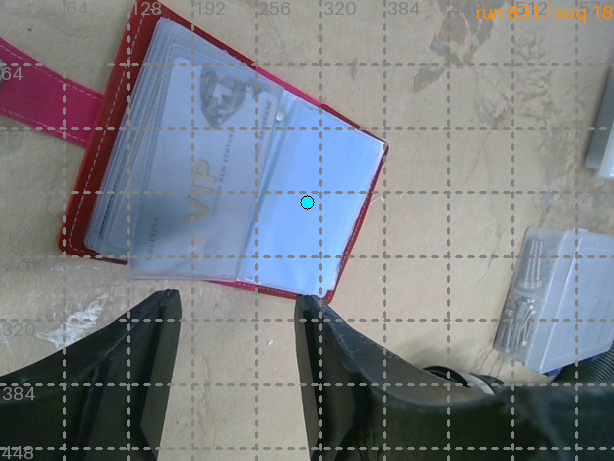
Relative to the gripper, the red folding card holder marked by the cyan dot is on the right.
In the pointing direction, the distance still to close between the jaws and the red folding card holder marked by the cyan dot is 3.0 inches.
